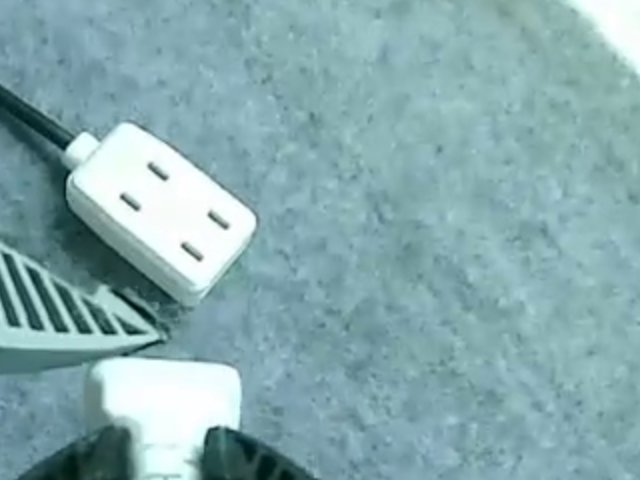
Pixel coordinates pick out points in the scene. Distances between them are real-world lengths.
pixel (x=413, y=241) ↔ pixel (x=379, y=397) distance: 5.0 centimetres.
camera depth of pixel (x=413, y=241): 27.7 centimetres.
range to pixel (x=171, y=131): 26.9 centimetres.
